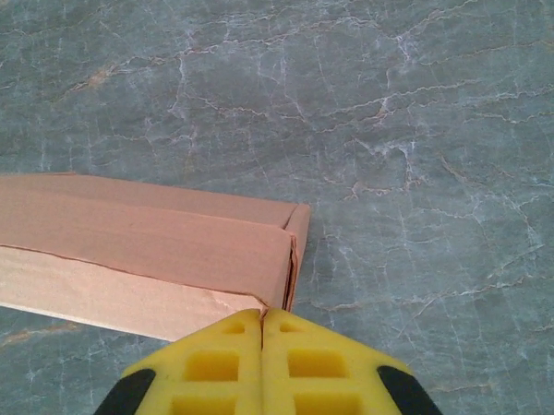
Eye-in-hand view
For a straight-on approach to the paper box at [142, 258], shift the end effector 0.037 metres to the left and 0.005 metres up.
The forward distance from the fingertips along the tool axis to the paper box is 0.022 metres.
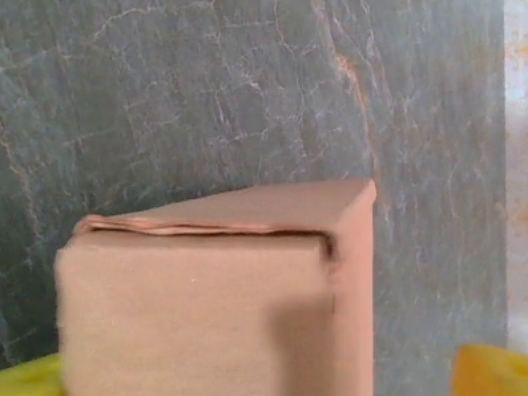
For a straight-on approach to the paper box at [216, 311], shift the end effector 0.008 metres to the left and 0.027 metres up.
